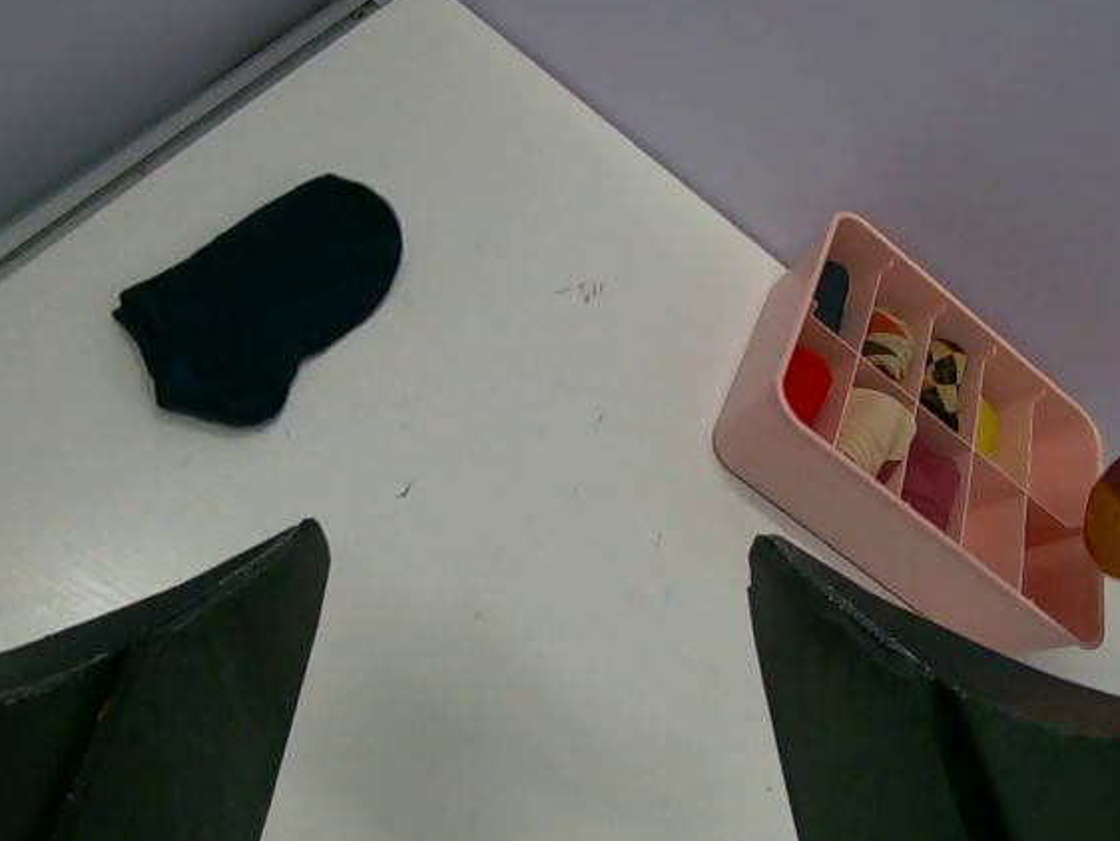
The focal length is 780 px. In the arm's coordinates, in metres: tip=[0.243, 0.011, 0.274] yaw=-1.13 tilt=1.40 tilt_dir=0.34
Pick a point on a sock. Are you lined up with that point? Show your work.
Sock: at (222, 325)
Where the gripper would land if lowered straight down: (282, 731)
Offset right in the picture ≈ -0.069 m
Offset up in the picture ≈ 0.196 m
Picture right, in the arm's axes = (cos(yaw), sin(yaw)) = (cos(-1.13), sin(-1.13)) = (0.427, -0.904)
Picture up, in the arm's axes = (-sin(yaw), cos(yaw)) = (0.904, 0.427)
Move = offset right × picture right + offset up × picture up = -0.069 × (0.427, -0.904) + 0.196 × (0.904, 0.427) = (0.148, 0.146) m
New position = tip + move = (0.243, 0.011) + (0.148, 0.146) = (0.391, 0.157) m
Length of the move = √(0.148² + 0.146²) = 0.208 m
Lined up (within 0.02 m)? 0.208 ≥ 0.02, so no
